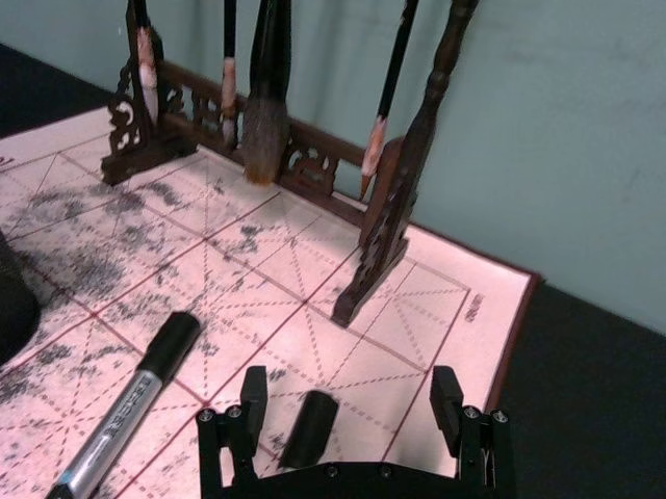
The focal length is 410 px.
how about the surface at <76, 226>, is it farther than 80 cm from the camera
No
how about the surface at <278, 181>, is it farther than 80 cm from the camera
No
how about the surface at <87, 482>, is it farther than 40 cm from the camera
No
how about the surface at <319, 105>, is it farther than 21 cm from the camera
Yes
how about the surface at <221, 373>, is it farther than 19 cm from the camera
Yes
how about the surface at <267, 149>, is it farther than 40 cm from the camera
No
